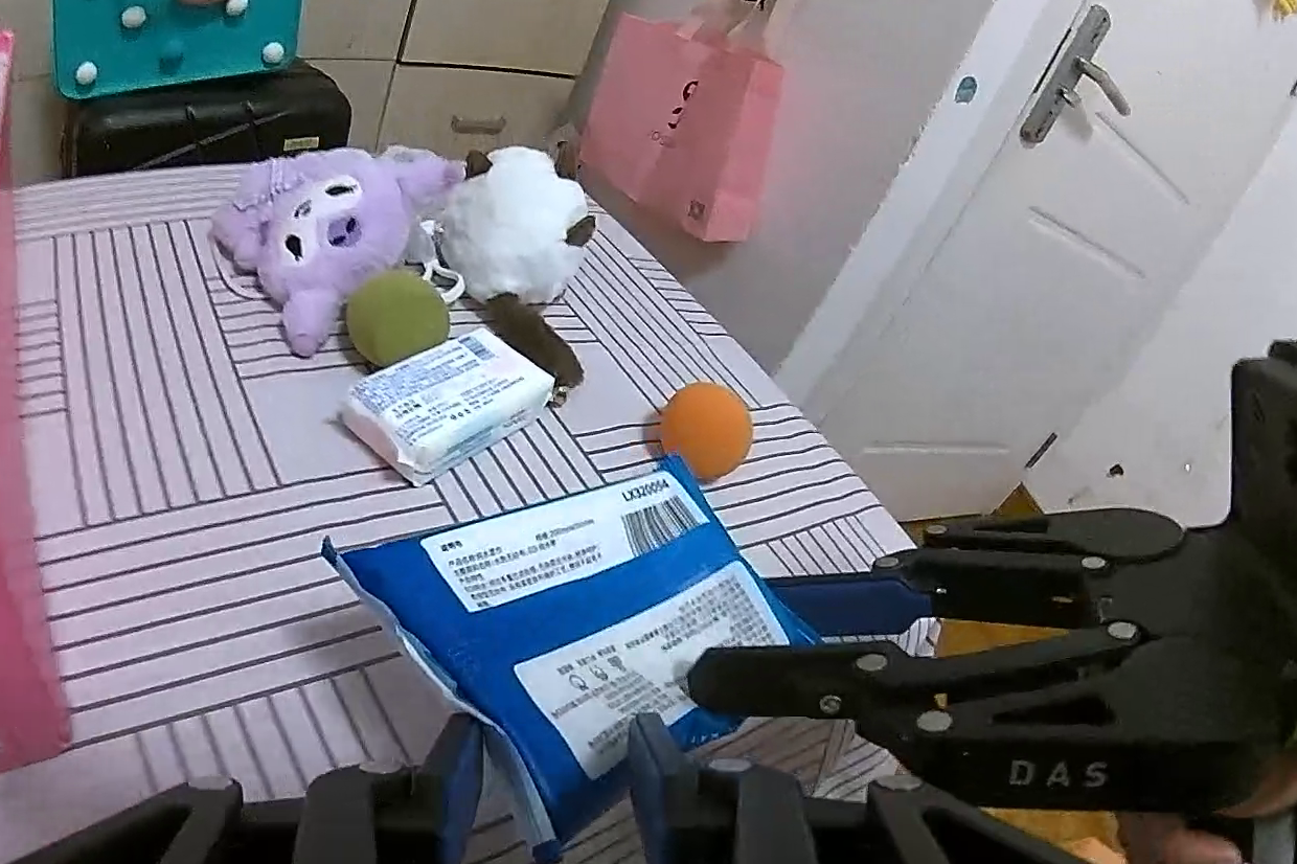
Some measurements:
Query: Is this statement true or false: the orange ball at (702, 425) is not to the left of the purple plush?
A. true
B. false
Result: A. true
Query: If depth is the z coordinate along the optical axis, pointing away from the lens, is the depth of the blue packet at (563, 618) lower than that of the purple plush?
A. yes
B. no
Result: A. yes
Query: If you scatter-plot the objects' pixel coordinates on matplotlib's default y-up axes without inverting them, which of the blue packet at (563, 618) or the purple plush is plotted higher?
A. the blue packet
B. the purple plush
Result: A. the blue packet
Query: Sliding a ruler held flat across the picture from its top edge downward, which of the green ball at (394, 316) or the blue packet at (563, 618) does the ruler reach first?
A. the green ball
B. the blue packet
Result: A. the green ball
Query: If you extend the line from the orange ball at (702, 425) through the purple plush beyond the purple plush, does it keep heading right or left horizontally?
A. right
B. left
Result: B. left
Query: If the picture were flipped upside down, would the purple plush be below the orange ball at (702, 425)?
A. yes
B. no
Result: A. yes
